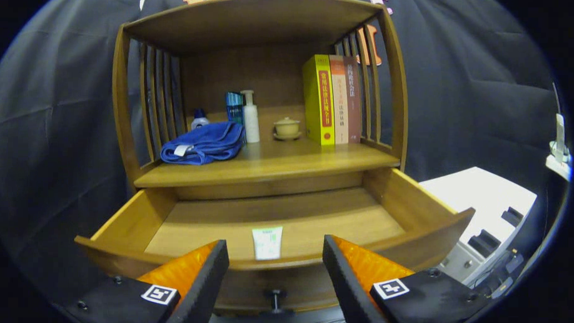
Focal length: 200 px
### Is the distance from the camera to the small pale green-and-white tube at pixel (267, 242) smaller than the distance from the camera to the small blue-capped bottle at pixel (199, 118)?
Yes.

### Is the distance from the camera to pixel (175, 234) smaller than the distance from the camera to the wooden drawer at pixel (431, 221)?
No.

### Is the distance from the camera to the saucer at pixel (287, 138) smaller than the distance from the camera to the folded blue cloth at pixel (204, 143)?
No.

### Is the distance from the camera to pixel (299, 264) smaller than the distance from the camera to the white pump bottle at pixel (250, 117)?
Yes.

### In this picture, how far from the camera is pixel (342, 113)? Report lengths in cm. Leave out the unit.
50.7

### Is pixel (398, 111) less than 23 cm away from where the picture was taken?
No.

